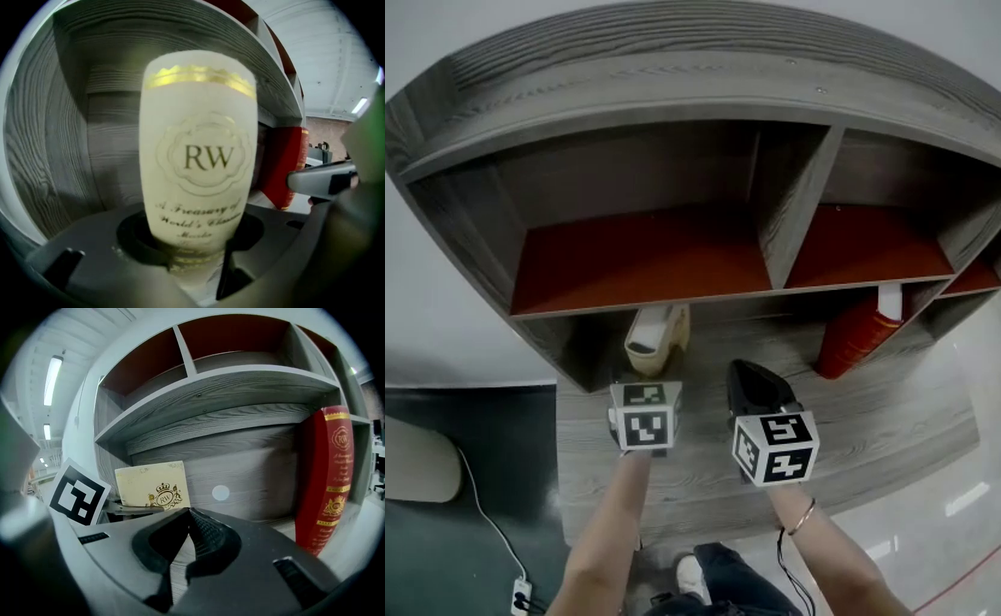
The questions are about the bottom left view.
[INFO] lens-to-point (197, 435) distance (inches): 8.7
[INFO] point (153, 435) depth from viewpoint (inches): 9.9
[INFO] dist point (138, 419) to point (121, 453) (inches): 7.4
